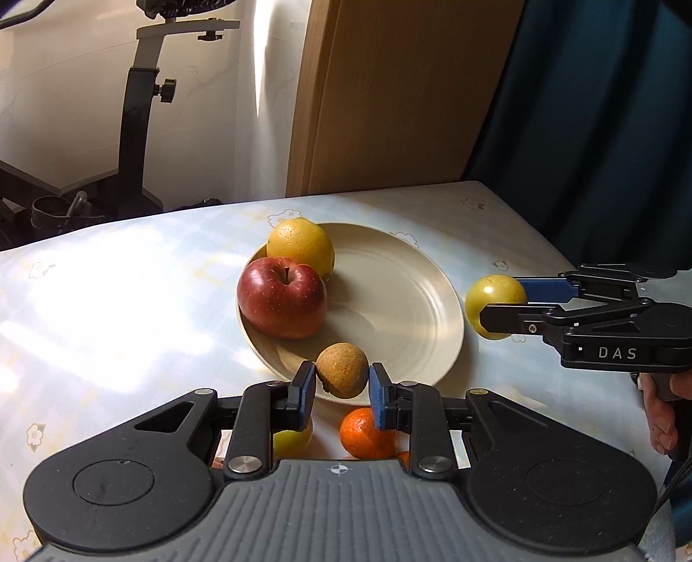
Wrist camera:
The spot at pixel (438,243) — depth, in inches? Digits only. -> 15.2
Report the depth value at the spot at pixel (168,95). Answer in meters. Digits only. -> 0.481
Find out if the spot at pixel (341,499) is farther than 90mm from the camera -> No
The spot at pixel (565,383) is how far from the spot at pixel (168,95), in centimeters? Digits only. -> 78.1
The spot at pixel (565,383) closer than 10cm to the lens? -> No
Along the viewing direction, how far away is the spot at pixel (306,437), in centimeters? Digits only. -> 18.2
